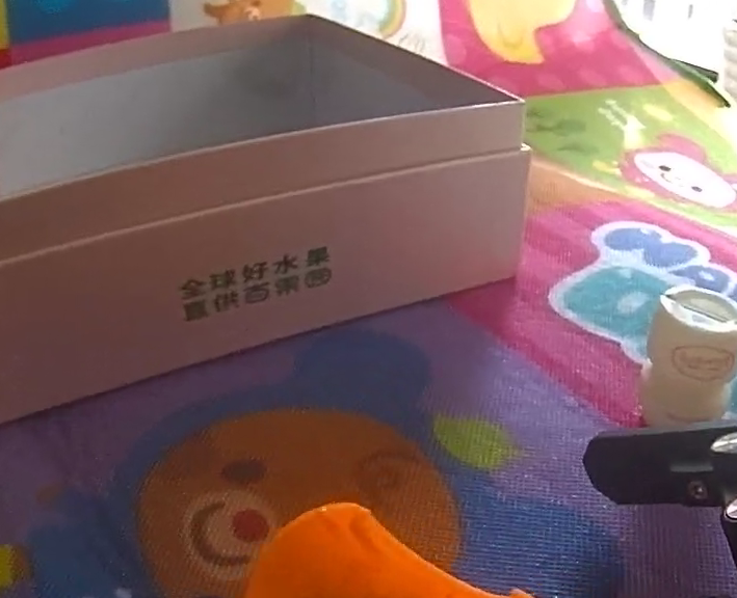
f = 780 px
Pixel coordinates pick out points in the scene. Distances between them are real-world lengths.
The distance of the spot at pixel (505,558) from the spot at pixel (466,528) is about 13 mm.
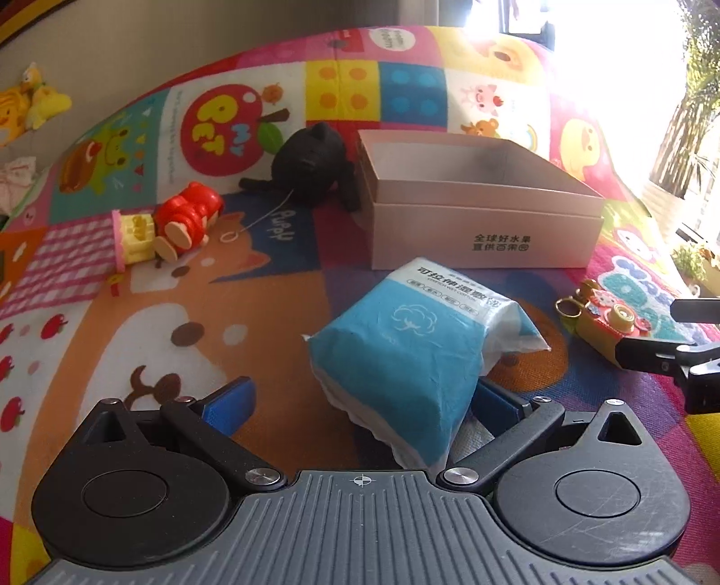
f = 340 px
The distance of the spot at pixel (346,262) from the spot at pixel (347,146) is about 225 mm.
